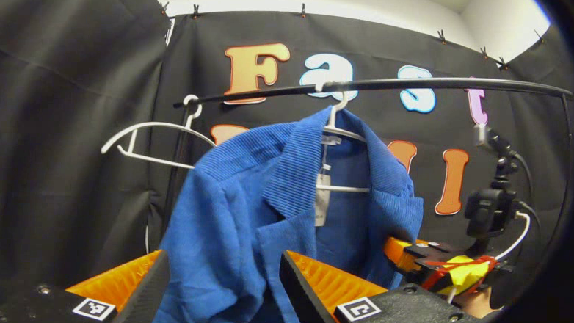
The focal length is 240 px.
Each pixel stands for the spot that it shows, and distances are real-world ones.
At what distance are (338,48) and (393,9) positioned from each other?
1.386 meters

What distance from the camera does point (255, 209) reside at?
29.2 centimetres

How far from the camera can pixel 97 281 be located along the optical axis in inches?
2.97

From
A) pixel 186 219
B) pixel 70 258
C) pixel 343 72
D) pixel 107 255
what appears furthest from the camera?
pixel 343 72

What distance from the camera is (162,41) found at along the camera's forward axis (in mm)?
886

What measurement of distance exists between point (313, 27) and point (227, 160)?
939 millimetres

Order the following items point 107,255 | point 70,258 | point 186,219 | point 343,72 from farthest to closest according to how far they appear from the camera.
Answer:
point 343,72 > point 107,255 > point 70,258 > point 186,219

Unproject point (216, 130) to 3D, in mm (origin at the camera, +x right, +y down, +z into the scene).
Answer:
(-260, -131, 831)

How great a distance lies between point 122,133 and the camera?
0.350 meters

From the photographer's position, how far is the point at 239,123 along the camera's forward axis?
834 millimetres

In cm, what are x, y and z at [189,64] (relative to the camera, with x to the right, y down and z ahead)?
(-41.9, -49.4, 90.2)

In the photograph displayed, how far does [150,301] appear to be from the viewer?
3.47 inches

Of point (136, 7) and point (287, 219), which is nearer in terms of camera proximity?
point (287, 219)

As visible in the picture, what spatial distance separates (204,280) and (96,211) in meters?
0.624

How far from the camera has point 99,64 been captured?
0.514 metres

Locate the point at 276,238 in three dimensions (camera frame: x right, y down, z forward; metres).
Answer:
(-0.009, 0.107, 0.274)

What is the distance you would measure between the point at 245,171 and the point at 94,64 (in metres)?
0.673

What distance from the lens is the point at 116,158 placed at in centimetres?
67.7

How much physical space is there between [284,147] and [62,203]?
2.129 ft

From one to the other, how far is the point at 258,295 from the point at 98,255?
0.716m

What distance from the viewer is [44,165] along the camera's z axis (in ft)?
1.182

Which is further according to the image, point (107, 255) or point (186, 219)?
point (107, 255)

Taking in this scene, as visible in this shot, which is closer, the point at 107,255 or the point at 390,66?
the point at 107,255
